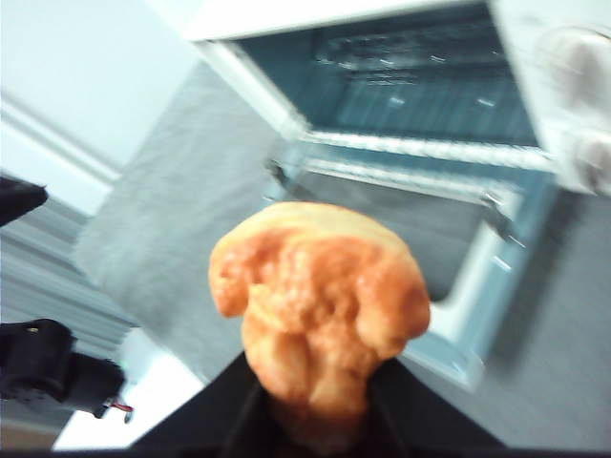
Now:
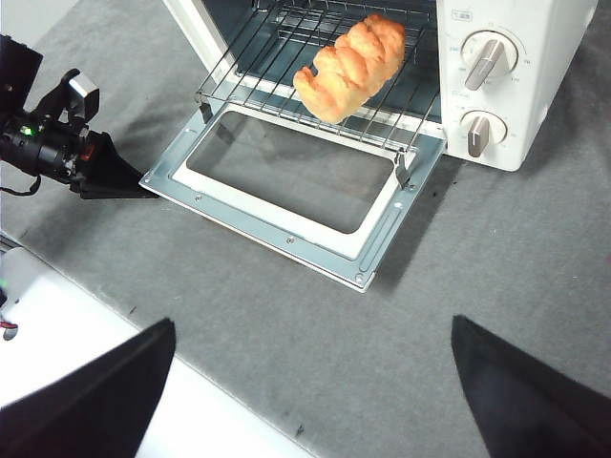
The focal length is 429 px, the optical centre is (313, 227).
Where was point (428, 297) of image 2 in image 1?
[559, 382]
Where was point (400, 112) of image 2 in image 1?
[488, 143]
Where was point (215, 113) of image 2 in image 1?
[291, 176]
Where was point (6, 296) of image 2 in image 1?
[126, 378]
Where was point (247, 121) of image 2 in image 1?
[327, 181]
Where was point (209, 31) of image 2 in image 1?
[272, 99]
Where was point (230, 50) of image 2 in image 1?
[298, 110]
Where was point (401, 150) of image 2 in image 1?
[492, 192]
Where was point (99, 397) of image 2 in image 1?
on the gripper
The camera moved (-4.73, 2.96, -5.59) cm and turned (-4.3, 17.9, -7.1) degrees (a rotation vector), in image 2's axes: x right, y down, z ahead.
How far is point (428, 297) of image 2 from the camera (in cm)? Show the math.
Same point in image 1: (559, 382)
Lens distortion: small
With the camera's turn undone = (559, 382) rotated by (4.3, -17.9, 7.1) degrees = (385, 350)
Disparity in y = 350 - 297 = 53 px
Pixels from centre = 350 - 227 = 123 px
Depth = (focal length × move down - pixels from centre × move ahead) / disparity = (429 × 2.96 - 123 × (-5.59)) / 53 = (1269.84 - (-687.57)) / 53 = 1957.41 / 53 = 36.9 cm
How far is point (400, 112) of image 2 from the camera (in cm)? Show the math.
Same point in image 1: (488, 143)
Lens distortion: small
With the camera's turn undone = (488, 143) rotated by (4.3, -17.9, 7.1) degrees = (357, 130)
Disparity in x = 357 - 400 = -43 px
Pixels from centre = 357 - 313 = 44 px
Depth = (focal length × move right - pixels from centre × move ahead) / disparity = (429 × (-4.73) - 44 × (-5.59)) / (-43) = (-2029.17 - (-245.96)) / (-43) = -1783.21 / (-43) = 41.5 cm
